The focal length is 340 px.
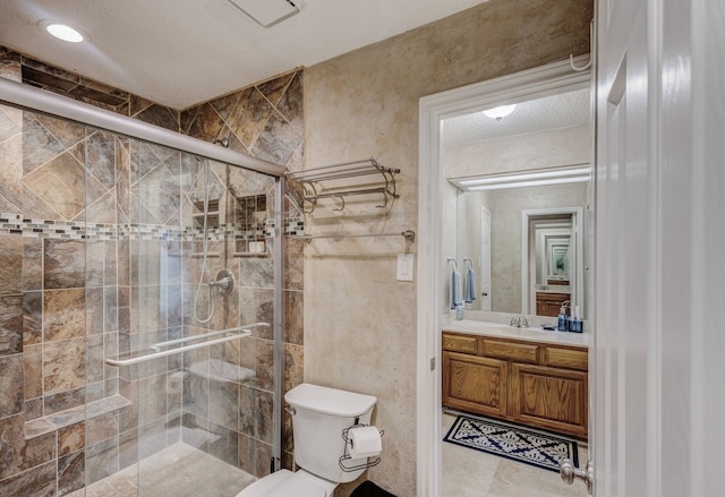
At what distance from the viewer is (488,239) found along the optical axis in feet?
11.0

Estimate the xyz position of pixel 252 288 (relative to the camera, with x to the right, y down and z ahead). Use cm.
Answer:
(-59, 21, 183)

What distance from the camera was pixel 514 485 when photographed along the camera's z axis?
2137mm

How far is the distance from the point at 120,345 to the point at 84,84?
1628 mm

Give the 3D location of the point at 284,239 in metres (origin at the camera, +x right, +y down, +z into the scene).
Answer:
(-0.44, -0.05, 1.96)

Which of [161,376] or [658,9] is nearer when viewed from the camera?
[658,9]

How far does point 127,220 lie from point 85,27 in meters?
0.95

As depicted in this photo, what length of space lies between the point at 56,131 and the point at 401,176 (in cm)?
165

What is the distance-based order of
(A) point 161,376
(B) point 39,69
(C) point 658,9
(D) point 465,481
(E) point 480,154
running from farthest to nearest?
(E) point 480,154, (D) point 465,481, (B) point 39,69, (A) point 161,376, (C) point 658,9

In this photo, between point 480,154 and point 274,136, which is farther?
point 480,154

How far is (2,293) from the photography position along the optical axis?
1.59 meters

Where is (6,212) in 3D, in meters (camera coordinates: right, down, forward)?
(-1.73, -0.18, 1.66)

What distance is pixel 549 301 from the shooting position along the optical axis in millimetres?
3029

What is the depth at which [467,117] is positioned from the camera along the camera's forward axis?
256 centimetres

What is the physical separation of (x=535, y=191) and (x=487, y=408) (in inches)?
75.4

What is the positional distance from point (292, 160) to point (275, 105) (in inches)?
14.0

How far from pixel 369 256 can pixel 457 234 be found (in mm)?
1946

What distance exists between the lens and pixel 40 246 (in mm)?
1735

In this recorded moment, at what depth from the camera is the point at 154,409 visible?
1.49 metres

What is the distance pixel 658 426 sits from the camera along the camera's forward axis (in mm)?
291

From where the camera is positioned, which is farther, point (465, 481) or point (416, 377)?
point (465, 481)

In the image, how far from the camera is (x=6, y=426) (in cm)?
158

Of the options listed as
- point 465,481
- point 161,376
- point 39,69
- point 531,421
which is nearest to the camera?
point 161,376
